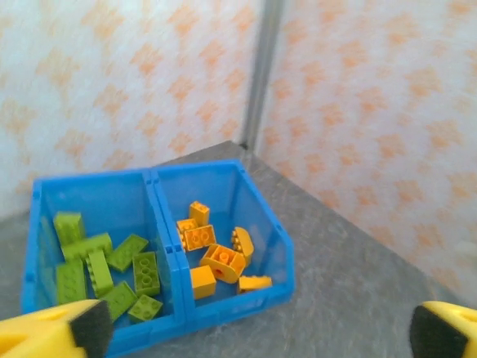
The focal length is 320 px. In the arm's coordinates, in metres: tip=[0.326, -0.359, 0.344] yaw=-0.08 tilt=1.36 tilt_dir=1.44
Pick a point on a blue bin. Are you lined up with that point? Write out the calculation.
Blue bin: pixel (241, 300)
Where the gripper would land, going straight down: below the image
Gap right in the image ≈ 0.032 m
Gap up in the image ≈ 0.191 m
Image right, in the arm's axes = (cos(yaw), sin(yaw)) = (cos(-0.08), sin(-0.08)) = (0.997, -0.080)
Image up, in the arm's axes = (-sin(yaw), cos(yaw)) = (0.080, 0.997)
Move = gap right * image right + gap up * image up = 0.032 * (0.997, -0.080) + 0.191 * (0.080, 0.997) = (0.047, 0.188) m
Target = tip + move = (0.326, -0.359) + (0.047, 0.188) = (0.373, -0.171) m
Distance to move = sqrt(0.047^2 + 0.188^2) = 0.194 m
Lined up (within 0.02 m)? 0.194 >= 0.02, so no
